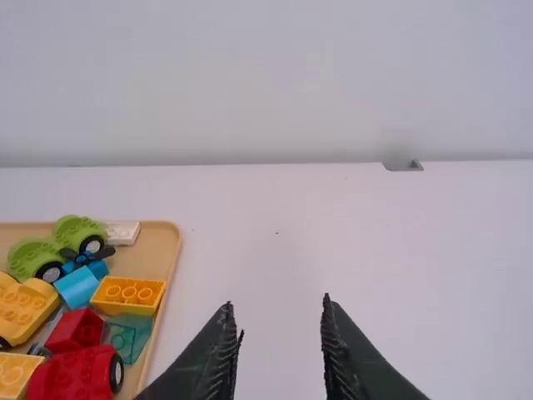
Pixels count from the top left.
- is the yellow block at (117, 295) on the gripper's right side
Return a boolean.
- False
- Say how far the tool tip is from the tray at (151, 258).
- 319 mm.
- Can you tell how far the yellow block at (117, 295) is from the camera?
- 309 mm.
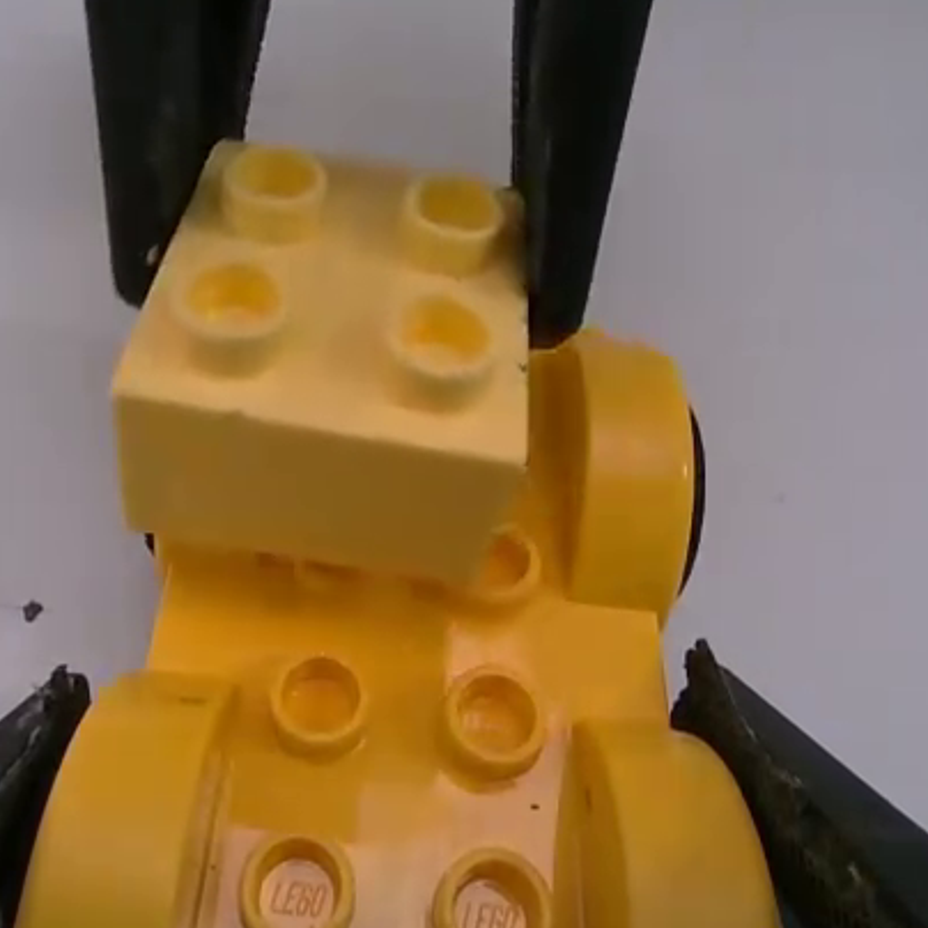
- Say how far the tool tip is from the pale-yellow studded plastic block at (320, 382).
- 42 mm.
